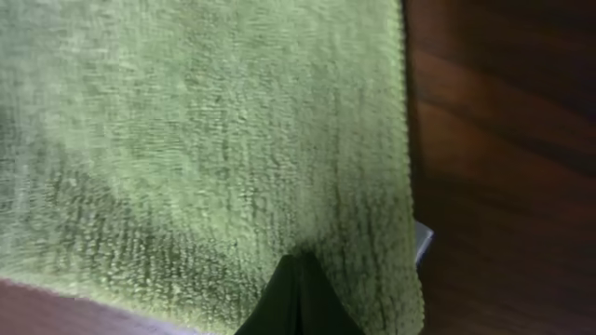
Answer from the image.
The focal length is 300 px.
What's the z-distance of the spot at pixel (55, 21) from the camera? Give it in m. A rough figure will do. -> approx. 0.10 m
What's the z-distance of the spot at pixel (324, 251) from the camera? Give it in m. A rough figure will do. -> approx. 0.09 m
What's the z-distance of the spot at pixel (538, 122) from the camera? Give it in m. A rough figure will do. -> approx. 0.09 m
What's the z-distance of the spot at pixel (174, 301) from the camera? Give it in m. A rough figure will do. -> approx. 0.10 m
